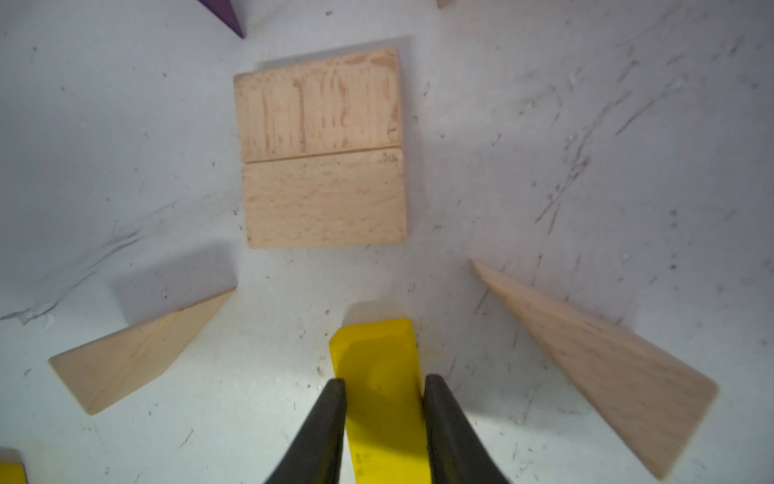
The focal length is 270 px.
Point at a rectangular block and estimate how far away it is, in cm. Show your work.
Pixel: (334, 199)
Endpoints: (245, 204), (405, 194)
Span in pixels = sqrt((405 - 245)^2 + (204 - 194)^2) = 160 px
Physical span: about 6.0 cm
Depth = focal length * physical span / span in pixels = 270 * 6.0 / 160 = 10.1 cm
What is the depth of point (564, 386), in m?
0.100
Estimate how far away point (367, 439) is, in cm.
9.3
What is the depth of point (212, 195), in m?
0.119
